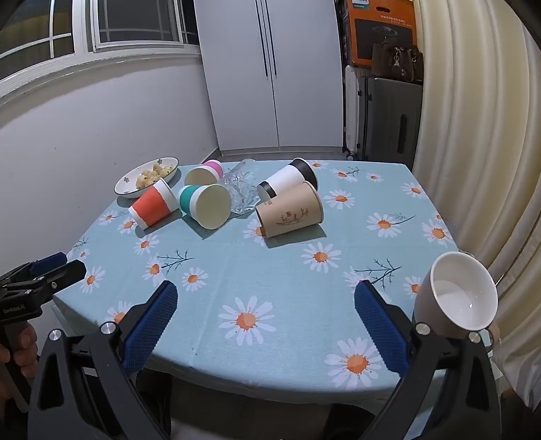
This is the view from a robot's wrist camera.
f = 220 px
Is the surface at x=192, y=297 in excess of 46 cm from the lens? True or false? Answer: false
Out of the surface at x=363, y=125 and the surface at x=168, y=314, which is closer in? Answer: surface at x=168, y=314
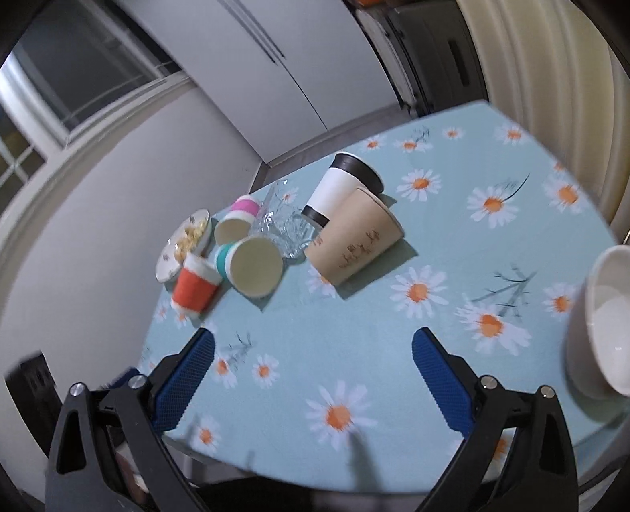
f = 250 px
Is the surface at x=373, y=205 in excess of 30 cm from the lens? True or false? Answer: false
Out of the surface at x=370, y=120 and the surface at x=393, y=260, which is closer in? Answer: surface at x=393, y=260
